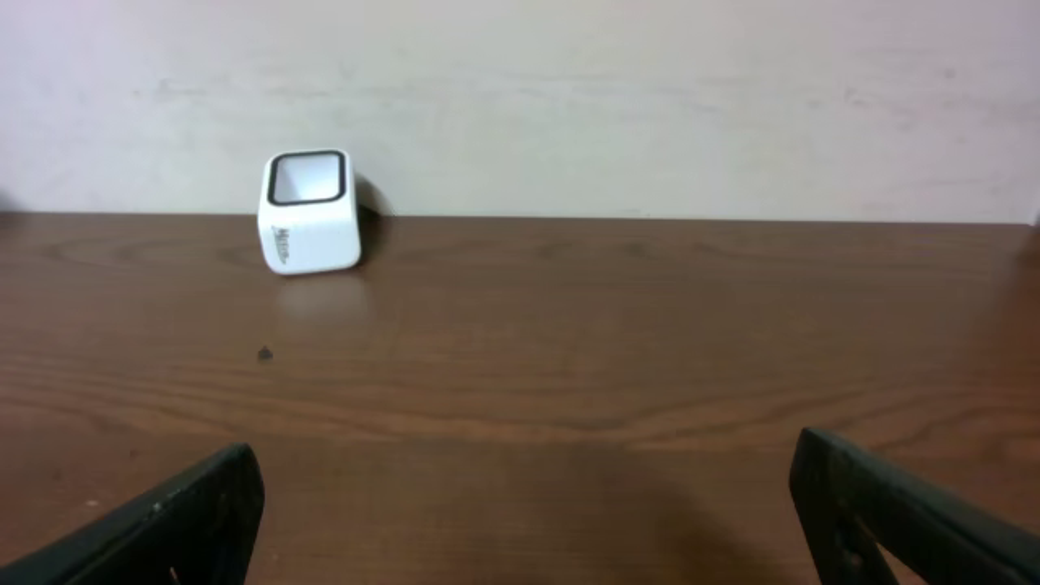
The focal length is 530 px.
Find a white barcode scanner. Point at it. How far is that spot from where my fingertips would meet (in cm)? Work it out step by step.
Where the fingertips would meet: at (514, 484), depth ≈ 9.5 cm
White barcode scanner: at (309, 208), depth ≈ 47.0 cm
Ahead = object depth - fingertip depth = 47.0 - 9.5 = 37.5 cm
Right of the fingertips ≈ -18.4 cm
Down from the fingertips ≈ -10.8 cm
Distance = √(ahead² + right² + down²) = √(37.5² + (-18.4)² + (-10.8)²) = 43.1 cm
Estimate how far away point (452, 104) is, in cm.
54.0
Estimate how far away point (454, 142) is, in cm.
56.0
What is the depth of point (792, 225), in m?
0.577
